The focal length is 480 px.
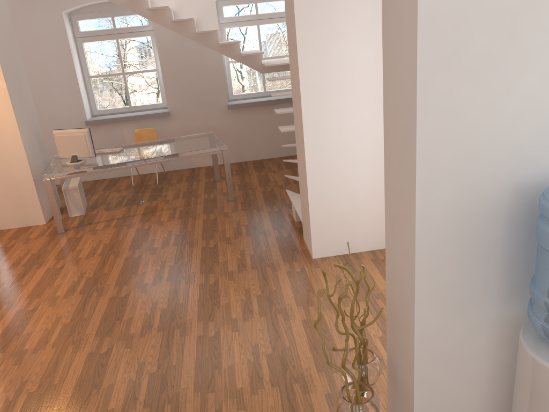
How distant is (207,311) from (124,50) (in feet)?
23.4

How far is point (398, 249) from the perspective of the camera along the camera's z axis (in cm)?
205

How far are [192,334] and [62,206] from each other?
13.6ft

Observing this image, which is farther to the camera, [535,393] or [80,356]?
[80,356]

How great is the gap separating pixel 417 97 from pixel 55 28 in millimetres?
7094

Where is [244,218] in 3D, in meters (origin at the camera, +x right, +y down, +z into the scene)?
(-0.37, 0.15, 5.74)

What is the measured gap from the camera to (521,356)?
1.83 m

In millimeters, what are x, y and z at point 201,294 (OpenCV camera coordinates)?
(-632, 772, 4139)

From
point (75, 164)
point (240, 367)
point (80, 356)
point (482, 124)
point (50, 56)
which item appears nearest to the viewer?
point (482, 124)

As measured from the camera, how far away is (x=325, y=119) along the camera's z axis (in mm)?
4132

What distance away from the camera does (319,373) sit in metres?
3.07

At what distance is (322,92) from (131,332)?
2.50 metres

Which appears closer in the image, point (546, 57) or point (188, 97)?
point (546, 57)

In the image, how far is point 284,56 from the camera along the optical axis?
805 centimetres

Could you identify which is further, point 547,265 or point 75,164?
point 75,164

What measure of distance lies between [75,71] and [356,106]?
5185mm

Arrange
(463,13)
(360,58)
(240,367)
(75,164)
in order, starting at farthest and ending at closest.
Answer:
(75,164), (360,58), (240,367), (463,13)

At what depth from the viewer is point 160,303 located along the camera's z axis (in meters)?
4.06

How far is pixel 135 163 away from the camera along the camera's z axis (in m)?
5.87

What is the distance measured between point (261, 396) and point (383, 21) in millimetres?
2228

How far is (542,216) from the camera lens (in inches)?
65.0

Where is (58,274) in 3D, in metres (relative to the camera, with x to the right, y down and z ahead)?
(-2.17, 0.69, 4.79)

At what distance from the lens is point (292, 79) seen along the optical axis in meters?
4.33
